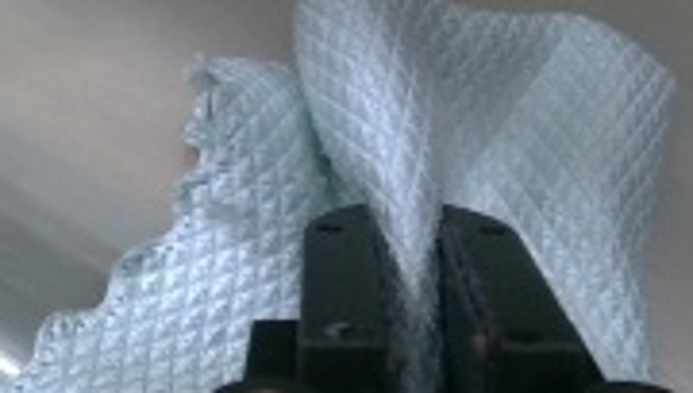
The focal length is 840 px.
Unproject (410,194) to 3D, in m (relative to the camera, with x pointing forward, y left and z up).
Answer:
(0.096, -0.007, 0.000)

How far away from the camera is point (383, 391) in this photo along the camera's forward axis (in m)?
0.072

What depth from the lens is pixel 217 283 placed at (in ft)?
0.353

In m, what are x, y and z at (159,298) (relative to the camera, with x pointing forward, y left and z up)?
(0.108, 0.024, -0.013)

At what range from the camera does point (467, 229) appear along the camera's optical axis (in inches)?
3.60

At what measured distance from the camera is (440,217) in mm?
97

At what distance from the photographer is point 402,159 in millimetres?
98

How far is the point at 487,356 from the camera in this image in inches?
2.77

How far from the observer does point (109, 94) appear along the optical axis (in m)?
0.194

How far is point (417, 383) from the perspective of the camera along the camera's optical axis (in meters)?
0.085

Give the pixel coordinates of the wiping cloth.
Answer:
(467, 117)

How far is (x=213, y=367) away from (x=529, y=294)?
43 mm
